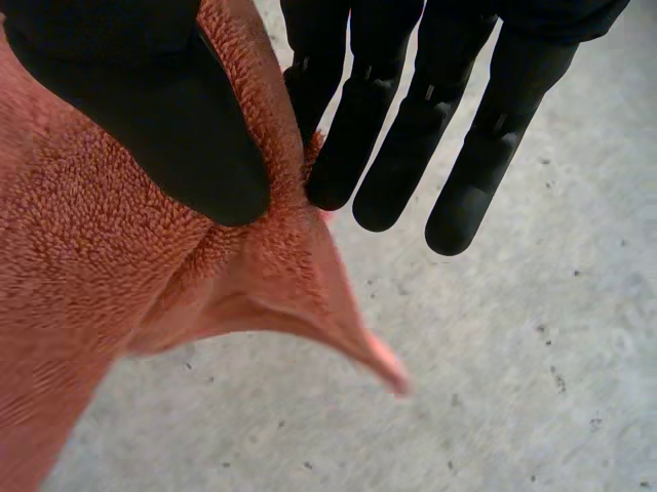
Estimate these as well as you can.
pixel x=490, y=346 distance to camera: 59.1cm
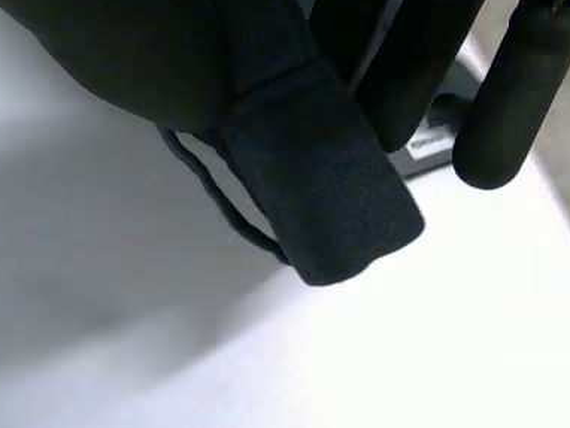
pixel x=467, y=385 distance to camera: 31.0cm
